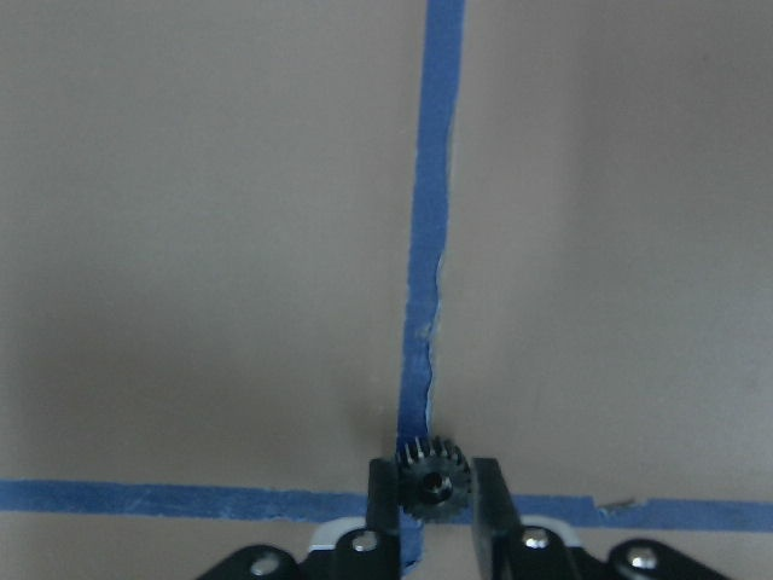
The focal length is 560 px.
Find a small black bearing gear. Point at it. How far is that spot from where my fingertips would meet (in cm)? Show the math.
Where the fingertips would meet: pixel (433, 493), depth ≈ 16.0 cm
Small black bearing gear: pixel (439, 476), depth ≈ 15.2 cm
Ahead = object depth − fingertip depth = 15.2 − 16.0 = -0.8 cm
Right of the fingertips ≈ 0.1 cm
Down from the fingertips ≈ -0.7 cm
Straight-line distance = √(ahead² + right² + down²) = √((-0.8)² + 0.1² + (-0.7)²) = 1.1 cm
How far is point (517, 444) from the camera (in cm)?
16.4
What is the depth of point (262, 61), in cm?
14.6
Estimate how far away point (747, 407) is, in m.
0.165
